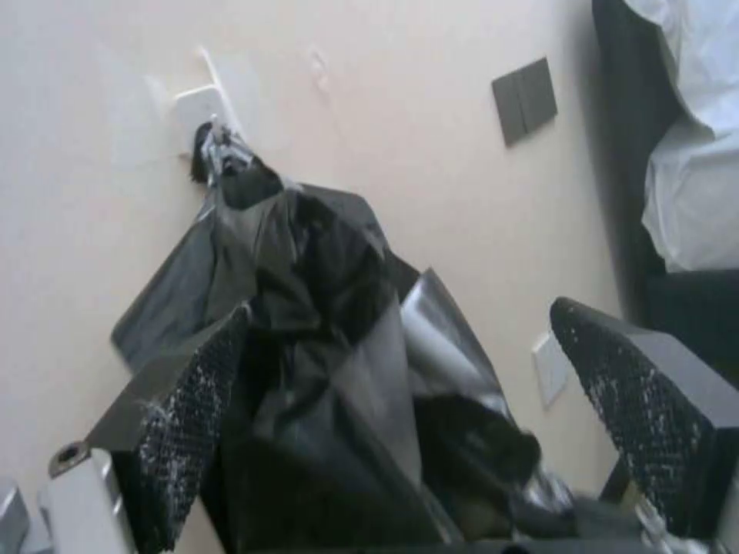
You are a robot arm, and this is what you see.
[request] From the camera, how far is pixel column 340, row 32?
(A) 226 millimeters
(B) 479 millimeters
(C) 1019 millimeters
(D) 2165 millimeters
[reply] (B)
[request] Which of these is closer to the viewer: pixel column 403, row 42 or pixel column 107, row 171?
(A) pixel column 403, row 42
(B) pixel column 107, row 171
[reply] (B)
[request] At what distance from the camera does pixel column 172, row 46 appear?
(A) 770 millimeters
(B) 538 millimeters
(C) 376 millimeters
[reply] (C)
